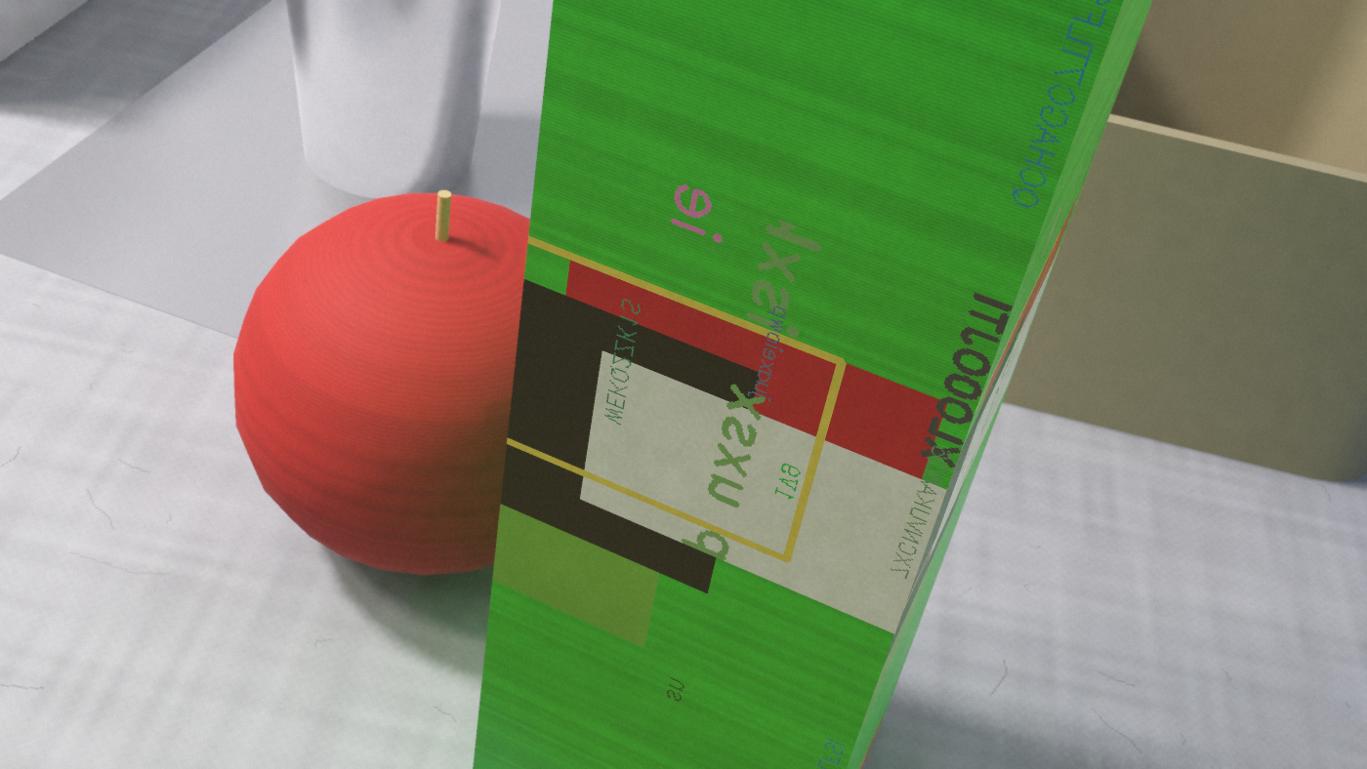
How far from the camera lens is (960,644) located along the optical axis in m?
0.341

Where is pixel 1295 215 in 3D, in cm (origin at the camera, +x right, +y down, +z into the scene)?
(14.1, -3.9, 35.8)

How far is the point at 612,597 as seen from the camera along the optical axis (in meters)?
0.233

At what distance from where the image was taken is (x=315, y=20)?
400mm

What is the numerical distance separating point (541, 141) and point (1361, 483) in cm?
29.4

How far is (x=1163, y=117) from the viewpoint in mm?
511

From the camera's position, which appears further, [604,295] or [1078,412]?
[1078,412]

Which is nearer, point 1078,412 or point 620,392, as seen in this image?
point 620,392

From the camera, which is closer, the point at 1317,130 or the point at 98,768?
the point at 98,768

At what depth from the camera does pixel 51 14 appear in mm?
474

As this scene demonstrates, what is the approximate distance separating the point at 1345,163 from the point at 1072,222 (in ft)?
0.545

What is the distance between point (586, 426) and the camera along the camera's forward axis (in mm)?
216

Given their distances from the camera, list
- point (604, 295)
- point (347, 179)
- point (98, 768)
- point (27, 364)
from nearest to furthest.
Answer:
point (604, 295)
point (98, 768)
point (27, 364)
point (347, 179)

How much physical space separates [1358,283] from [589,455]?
229mm

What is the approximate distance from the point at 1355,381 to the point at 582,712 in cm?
23.0

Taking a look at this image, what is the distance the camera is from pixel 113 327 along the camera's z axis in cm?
37.9

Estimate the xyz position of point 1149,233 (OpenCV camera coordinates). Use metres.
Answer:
(0.110, -0.036, 0.369)

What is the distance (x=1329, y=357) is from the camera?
0.380 meters

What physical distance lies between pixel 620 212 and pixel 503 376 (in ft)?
0.335

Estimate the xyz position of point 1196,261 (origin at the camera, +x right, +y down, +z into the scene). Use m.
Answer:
(0.122, -0.029, 0.371)

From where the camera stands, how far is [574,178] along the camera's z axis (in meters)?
0.192

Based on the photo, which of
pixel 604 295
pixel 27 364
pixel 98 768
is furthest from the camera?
pixel 27 364
